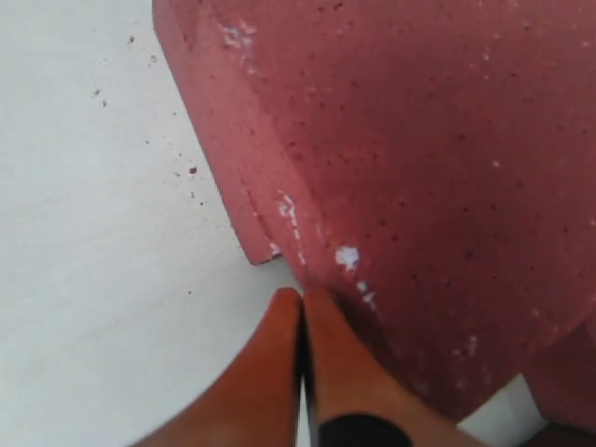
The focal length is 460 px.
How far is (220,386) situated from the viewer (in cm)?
7.4

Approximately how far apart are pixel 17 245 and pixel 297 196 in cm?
12.4

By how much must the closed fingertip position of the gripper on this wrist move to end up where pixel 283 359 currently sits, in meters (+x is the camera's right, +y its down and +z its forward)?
(-0.004, -0.004, -0.038)

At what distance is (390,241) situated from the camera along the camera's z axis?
0.359 ft

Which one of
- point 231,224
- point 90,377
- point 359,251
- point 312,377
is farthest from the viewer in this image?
point 231,224

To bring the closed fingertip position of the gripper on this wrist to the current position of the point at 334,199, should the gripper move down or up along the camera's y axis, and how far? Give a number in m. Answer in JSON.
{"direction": "up", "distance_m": 0.033}

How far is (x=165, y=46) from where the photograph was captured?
0.657 ft

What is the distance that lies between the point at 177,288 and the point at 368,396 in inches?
5.27

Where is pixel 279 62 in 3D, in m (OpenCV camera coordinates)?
(-0.004, -0.036, 0.119)

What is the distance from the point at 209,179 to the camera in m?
0.204

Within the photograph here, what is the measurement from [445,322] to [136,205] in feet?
0.447

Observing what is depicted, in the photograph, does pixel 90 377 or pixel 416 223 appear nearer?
pixel 416 223

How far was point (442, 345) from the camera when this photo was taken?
10.4cm

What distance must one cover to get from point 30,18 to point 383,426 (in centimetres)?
21.6

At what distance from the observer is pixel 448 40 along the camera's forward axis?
130 mm

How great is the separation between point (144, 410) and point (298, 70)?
0.140m

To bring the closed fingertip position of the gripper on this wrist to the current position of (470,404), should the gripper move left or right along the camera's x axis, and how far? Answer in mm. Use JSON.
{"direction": "right", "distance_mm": 37}

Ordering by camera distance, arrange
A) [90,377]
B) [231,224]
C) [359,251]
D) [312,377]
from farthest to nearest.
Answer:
[231,224] > [90,377] > [359,251] > [312,377]

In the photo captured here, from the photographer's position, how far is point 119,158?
7.70 inches

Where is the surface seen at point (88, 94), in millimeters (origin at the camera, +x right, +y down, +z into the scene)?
(-89, -46, 198)

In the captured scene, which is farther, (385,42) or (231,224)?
(231,224)

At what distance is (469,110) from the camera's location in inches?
4.89

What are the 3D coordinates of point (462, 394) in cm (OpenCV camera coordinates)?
(3.7, 4.2, 10.2)

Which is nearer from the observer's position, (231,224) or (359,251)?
(359,251)

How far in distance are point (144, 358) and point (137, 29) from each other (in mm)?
143

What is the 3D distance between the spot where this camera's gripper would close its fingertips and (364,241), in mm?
29

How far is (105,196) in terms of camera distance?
19.1 cm
